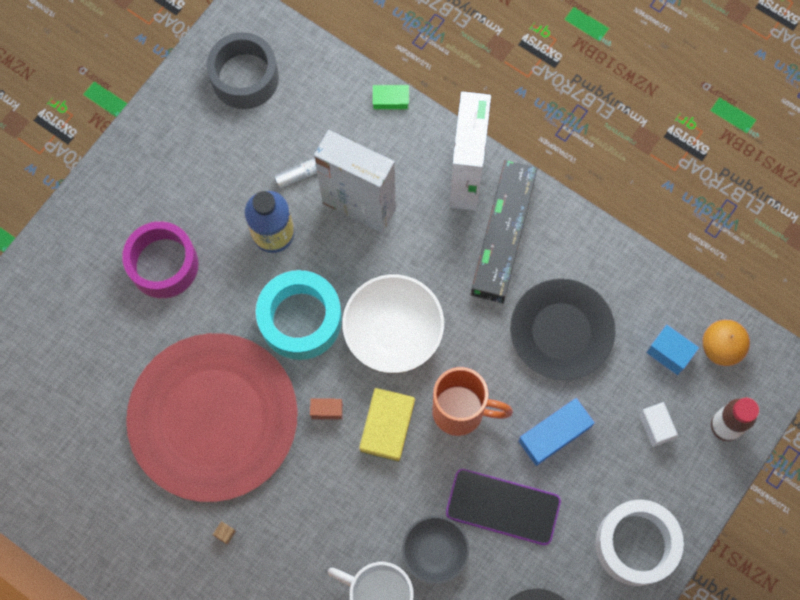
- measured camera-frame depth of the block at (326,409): 176 cm
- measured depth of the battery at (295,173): 186 cm
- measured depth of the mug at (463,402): 179 cm
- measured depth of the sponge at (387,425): 175 cm
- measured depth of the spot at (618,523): 174 cm
